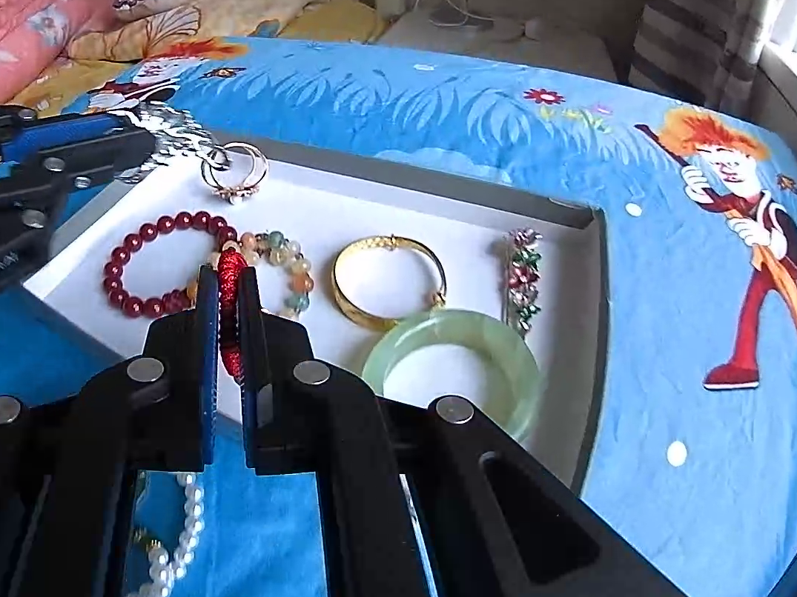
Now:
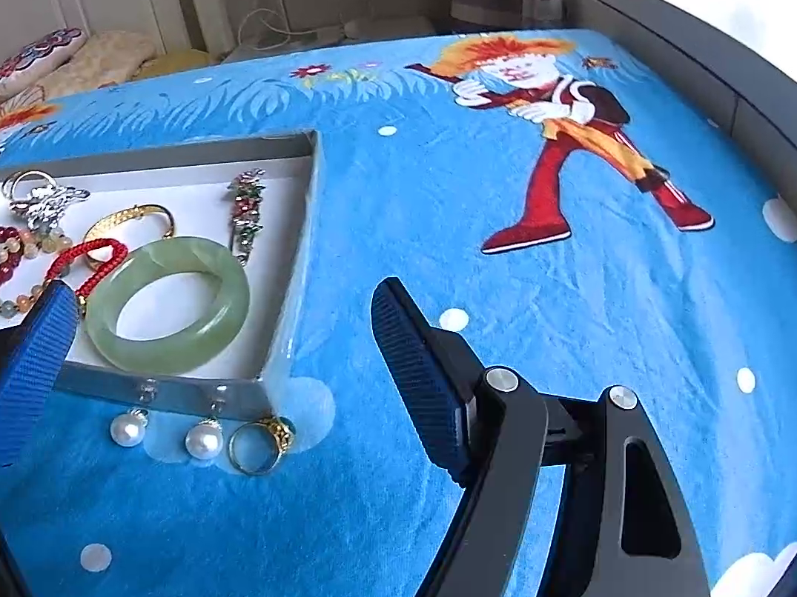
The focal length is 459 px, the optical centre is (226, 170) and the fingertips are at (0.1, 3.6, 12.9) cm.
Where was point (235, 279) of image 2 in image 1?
[538, 387]
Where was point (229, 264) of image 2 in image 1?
[531, 366]
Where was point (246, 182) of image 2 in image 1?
[523, 246]
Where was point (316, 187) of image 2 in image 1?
[611, 287]
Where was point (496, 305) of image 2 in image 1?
[704, 444]
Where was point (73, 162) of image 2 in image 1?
[303, 151]
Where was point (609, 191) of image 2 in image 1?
[786, 345]
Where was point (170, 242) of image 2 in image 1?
[458, 314]
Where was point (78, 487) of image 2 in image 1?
[324, 594]
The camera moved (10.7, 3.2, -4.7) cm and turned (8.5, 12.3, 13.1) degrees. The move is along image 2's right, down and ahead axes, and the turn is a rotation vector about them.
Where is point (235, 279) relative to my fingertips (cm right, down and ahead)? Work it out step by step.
Same point in image 1: (538, 387)
Lens distortion: too large to triangulate
Estimated depth: about 19.5 cm
Right of the camera = (x - centre x) * depth / focal length = (235 - 226) * 19.5 / 459 = 0.4 cm
Down from the camera = (y - centre y) * depth / focal length = (279 - 170) * 19.5 / 459 = 4.6 cm
Offset = (right, down, depth) - fingertips = (0.4, 4.6, 19.5) - (0.1, 3.6, 12.9) = (0.3, 1.0, 6.6) cm
Between the fingers? no
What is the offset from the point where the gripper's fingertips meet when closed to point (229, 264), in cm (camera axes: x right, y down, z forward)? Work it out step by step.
Same point in image 1: (531, 366)
Lens distortion: too large to triangulate
Estimated depth: about 20.4 cm
Right of the camera = (x - centre x) * depth / focal length = (229 - 226) * 20.4 / 459 = 0.1 cm
Down from the camera = (y - centre y) * depth / focal length = (264 - 170) * 20.4 / 459 = 4.2 cm
Offset = (right, down, depth) - fingertips = (0.1, 4.2, 20.4) - (0.1, 3.6, 12.9) = (0.0, 0.6, 7.5) cm
Between the fingers? no
